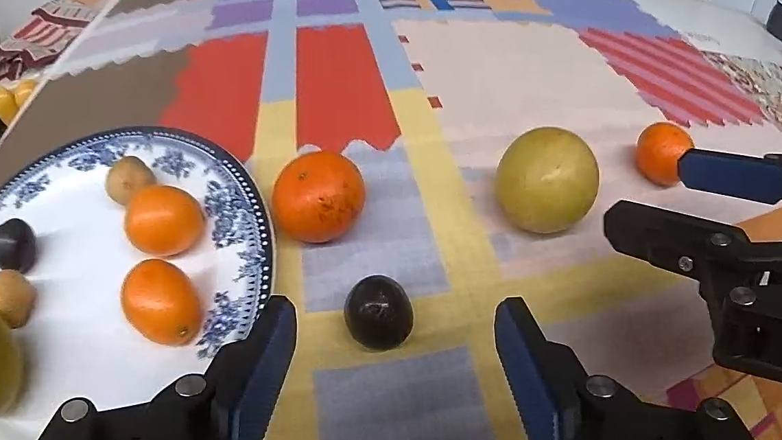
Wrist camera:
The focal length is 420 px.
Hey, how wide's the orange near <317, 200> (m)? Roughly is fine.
About 0.04 m.
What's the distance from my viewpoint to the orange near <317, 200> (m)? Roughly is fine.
About 0.17 m.
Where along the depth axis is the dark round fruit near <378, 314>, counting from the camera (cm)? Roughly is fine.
About 14 cm.
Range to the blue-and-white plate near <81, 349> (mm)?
About 134 mm.
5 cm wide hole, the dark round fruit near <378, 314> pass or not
Yep.
